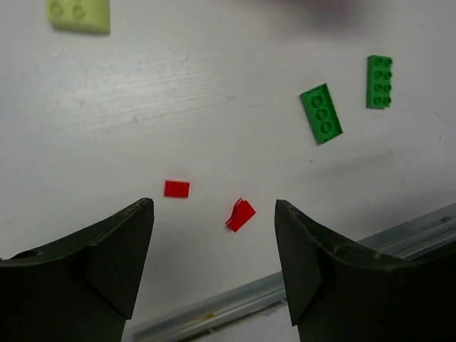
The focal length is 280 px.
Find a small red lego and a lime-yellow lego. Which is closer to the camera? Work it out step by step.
Small red lego: at (243, 211), depth ≈ 29.9 cm
Lime-yellow lego: at (81, 16), depth ≈ 23.1 cm
Comparison: 23.1 < 29.9
Answer: lime-yellow lego
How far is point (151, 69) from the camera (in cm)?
27.0
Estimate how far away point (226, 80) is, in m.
0.296
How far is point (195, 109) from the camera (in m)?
0.287
